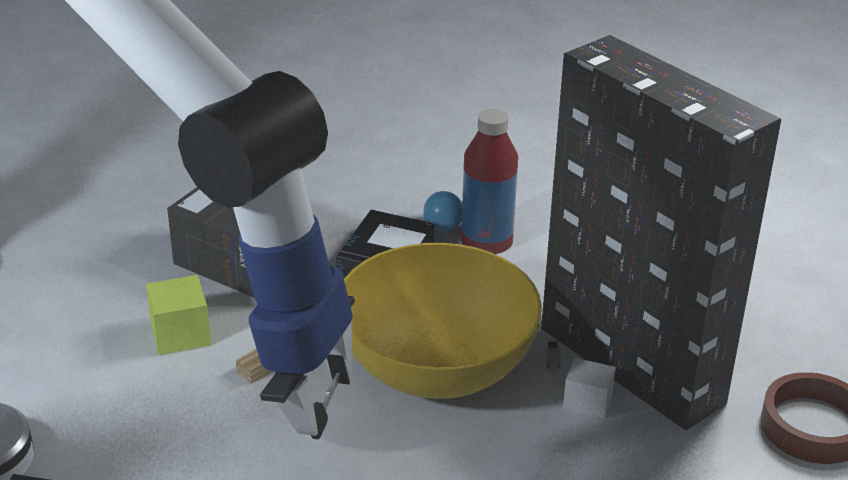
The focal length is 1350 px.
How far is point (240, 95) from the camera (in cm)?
88.0
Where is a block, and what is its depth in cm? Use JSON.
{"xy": [589, 387], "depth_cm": 118.1}
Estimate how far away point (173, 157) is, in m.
1.54
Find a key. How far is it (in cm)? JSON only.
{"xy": [321, 408], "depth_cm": 100.8}
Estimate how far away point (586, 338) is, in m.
1.25
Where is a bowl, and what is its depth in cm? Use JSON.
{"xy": [441, 318], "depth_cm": 129.0}
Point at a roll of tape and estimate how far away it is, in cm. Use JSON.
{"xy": [795, 437], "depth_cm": 114.7}
